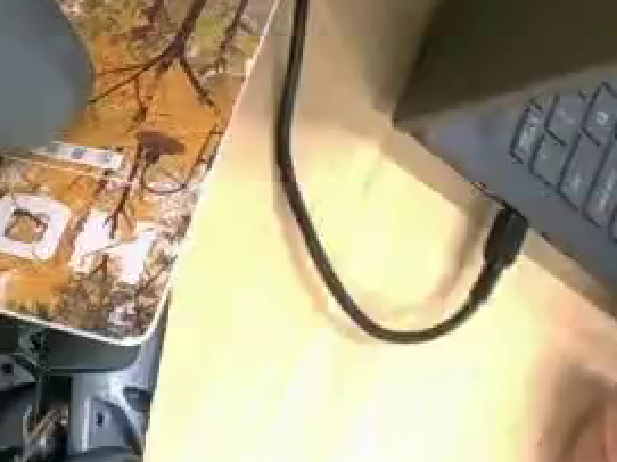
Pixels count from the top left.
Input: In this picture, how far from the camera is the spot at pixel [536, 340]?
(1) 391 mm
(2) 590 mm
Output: (1)
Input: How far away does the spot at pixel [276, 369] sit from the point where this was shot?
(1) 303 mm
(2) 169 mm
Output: (1)
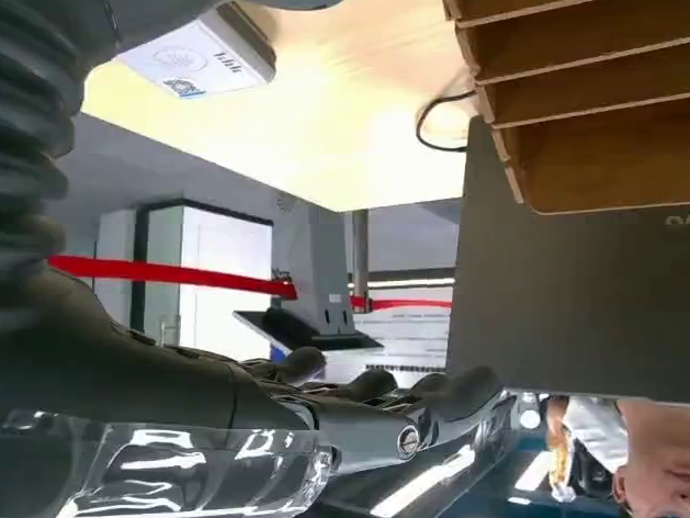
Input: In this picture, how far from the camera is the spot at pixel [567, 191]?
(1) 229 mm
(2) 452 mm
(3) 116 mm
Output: (1)
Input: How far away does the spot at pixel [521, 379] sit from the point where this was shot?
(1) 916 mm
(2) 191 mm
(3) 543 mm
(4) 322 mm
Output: (4)
